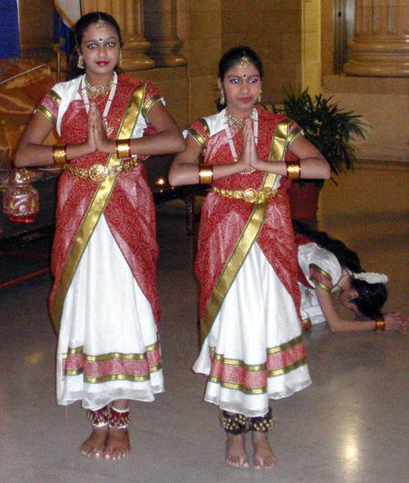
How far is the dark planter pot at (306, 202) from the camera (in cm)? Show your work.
Edges: (312, 181), (312, 227)
Actual size ≈ 37.7 cm
Apparent size = 227 - 181 = 46 px
Focal length ≈ 800 px
Depth = focal length · actual size / apparent size = 800 · 37.7 / 46 = 655.7 cm
